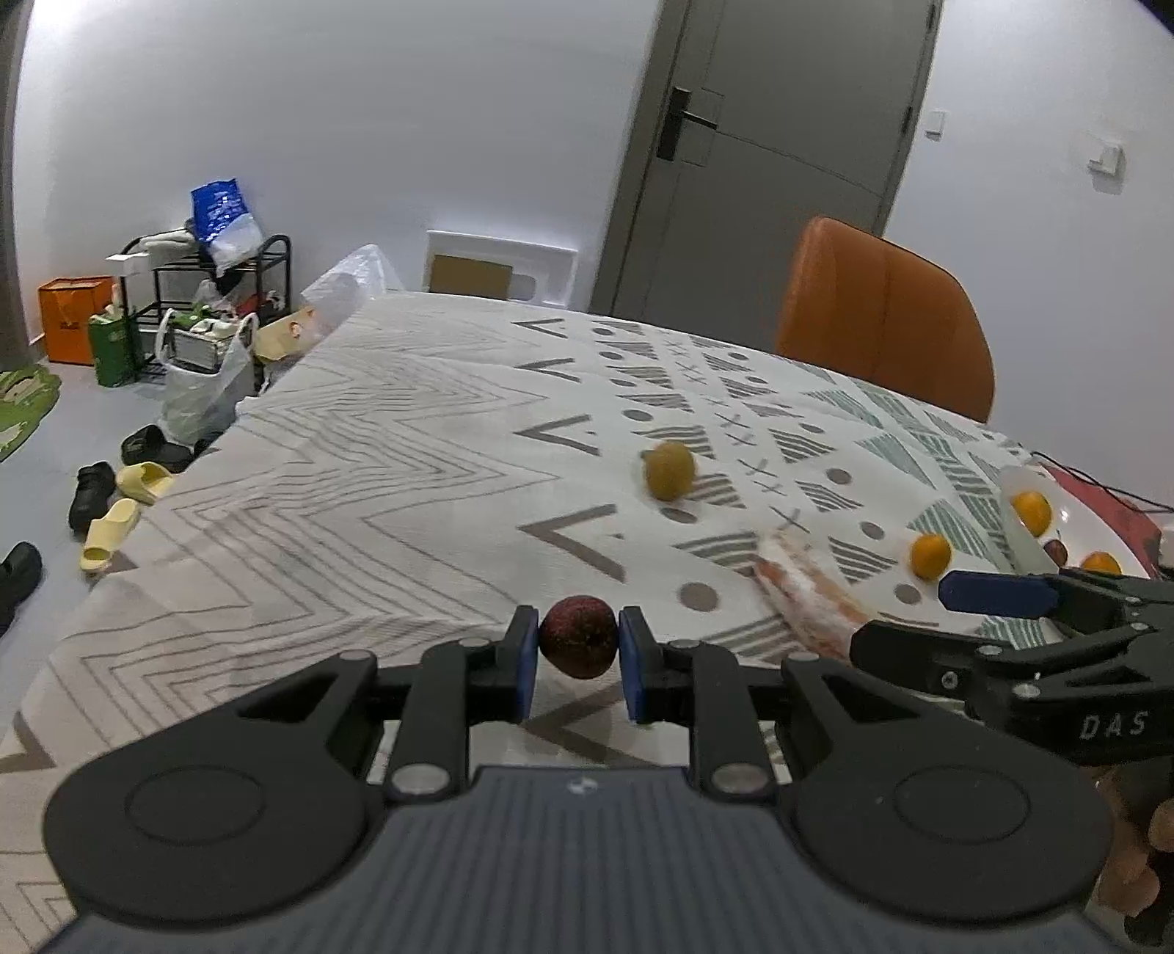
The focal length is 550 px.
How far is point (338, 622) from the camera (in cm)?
16.5
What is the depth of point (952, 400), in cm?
75.9
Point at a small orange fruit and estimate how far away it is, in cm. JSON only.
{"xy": [1033, 508], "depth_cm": 30.3}
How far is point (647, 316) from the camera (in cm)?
166.4
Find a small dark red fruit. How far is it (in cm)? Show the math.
Position in the image: (577, 634)
Edge pixels: (578, 595), (578, 678)
Apparent size = 678 - 595 = 83 px
Actual size ~ 2.2 cm
Distance = focal length * actual size / apparent size = 550 * 2.2 / 83 = 14.6 cm
